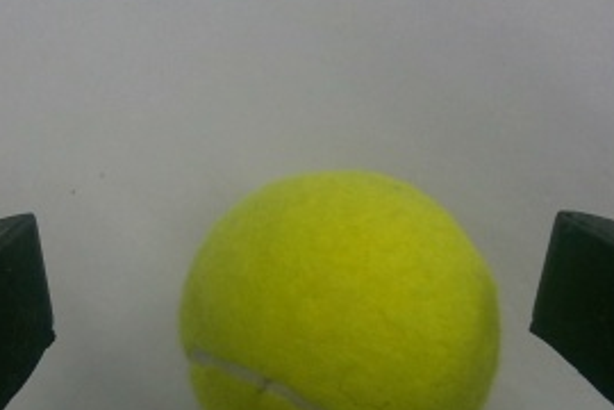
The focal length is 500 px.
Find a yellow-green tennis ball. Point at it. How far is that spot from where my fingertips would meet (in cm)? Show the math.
Where the fingertips would meet: pixel (295, 267), depth ≈ 11.2 cm
Yellow-green tennis ball: pixel (344, 326), depth ≈ 7.7 cm
Forward = object depth - fingertip depth = 7.7 - 11.2 = -3.5 cm
Right of the fingertips ≈ 0.5 cm
Down from the fingertips ≈ 0.7 cm
Distance = √(forward² + right² + down²) = √((-3.5)² + 0.5² + 0.7²) = 3.6 cm
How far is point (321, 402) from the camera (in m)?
0.079
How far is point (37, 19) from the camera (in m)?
0.167
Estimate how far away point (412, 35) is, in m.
0.161
